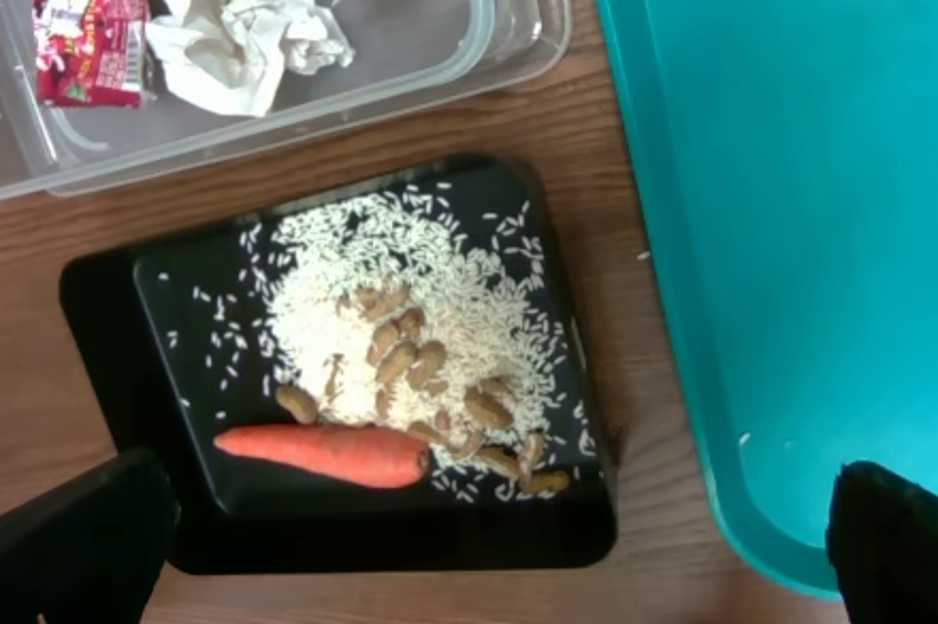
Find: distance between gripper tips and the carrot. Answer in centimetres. ~26.8 centimetres.
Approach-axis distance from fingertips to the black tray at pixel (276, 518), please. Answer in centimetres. ~22.0 centimetres.
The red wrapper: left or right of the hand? Left.
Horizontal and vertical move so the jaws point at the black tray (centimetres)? Left 13.2 centimetres, then down 25.0 centimetres.
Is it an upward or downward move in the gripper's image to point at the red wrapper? Up.
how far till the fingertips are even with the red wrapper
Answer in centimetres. ~27.3 centimetres.
